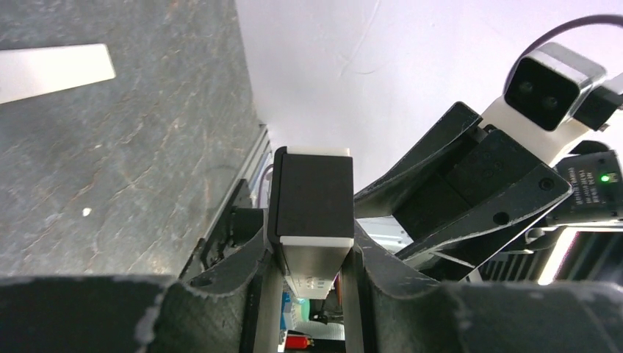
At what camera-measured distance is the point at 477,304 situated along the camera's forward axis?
0.107ft

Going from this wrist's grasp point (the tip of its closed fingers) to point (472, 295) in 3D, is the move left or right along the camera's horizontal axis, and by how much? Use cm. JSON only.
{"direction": "right", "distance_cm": 1.9}

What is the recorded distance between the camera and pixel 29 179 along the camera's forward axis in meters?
0.208

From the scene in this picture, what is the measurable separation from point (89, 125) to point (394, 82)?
570 mm

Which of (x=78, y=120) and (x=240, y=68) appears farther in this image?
(x=240, y=68)

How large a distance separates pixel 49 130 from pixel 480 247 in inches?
12.17

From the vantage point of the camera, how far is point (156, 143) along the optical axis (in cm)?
34.3

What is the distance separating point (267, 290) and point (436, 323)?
0.050 metres

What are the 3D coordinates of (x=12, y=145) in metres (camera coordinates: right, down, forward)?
(-0.193, -0.020, 0.198)

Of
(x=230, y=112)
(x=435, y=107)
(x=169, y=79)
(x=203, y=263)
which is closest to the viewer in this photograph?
(x=169, y=79)

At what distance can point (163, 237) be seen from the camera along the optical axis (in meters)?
0.355

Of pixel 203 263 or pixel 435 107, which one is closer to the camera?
pixel 203 263

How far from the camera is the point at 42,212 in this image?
216mm

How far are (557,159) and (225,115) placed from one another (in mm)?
460

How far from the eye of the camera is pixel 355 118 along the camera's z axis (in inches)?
28.66

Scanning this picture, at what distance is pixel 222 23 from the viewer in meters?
0.524

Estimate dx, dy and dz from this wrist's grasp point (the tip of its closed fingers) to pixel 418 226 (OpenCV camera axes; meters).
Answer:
(0.081, 0.019, 0.097)

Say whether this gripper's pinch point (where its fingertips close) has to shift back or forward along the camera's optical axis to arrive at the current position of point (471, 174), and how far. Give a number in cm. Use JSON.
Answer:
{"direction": "forward", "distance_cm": 7.6}

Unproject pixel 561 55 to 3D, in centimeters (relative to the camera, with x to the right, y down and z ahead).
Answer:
(15.2, -7.5, 19.4)

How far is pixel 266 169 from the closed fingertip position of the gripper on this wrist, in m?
0.616

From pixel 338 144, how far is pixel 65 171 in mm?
593

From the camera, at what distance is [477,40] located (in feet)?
2.010

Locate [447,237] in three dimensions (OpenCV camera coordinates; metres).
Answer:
(0.076, 0.036, 0.183)

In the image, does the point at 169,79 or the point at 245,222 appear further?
the point at 245,222

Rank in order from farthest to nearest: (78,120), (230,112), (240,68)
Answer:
(240,68) > (230,112) > (78,120)

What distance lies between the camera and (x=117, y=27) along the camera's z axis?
0.288 m

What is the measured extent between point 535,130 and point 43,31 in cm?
34.5
